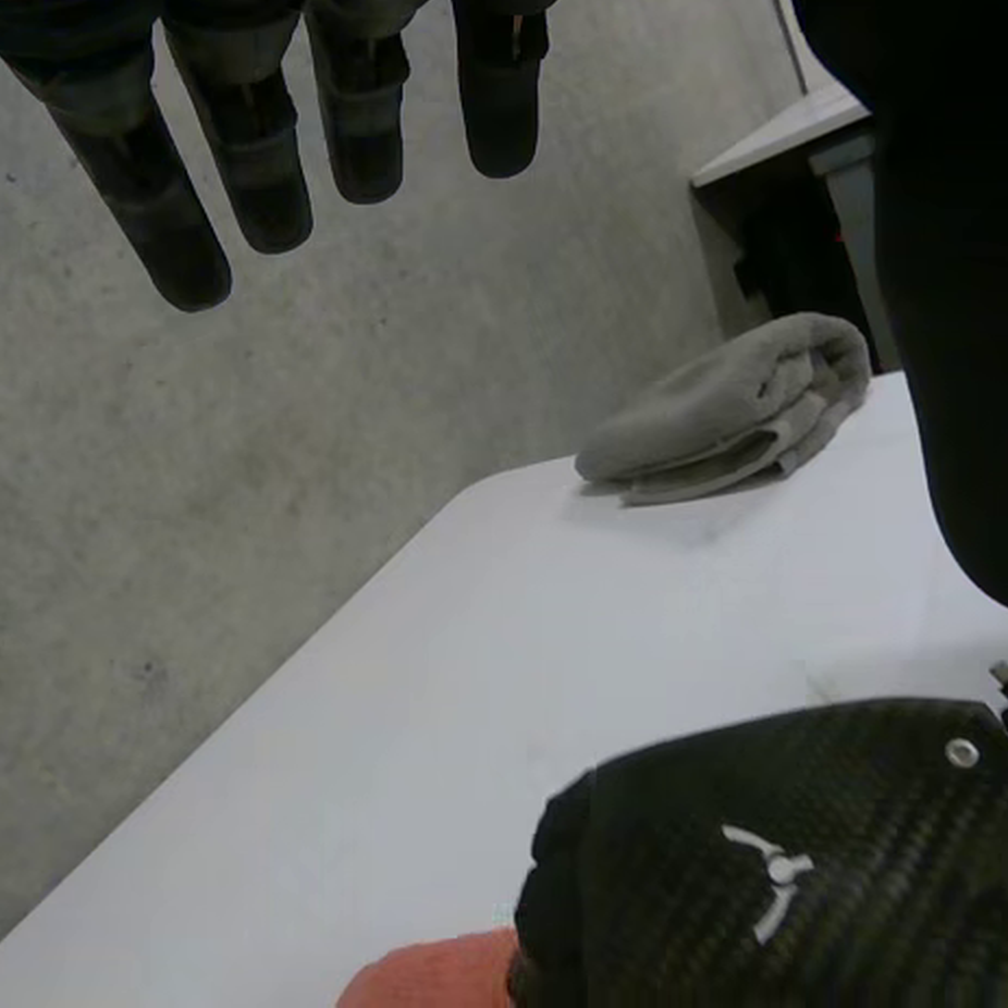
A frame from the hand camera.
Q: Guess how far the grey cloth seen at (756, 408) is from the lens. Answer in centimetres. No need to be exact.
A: About 61 cm
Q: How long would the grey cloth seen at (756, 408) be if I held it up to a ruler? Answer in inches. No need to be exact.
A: About 9 in
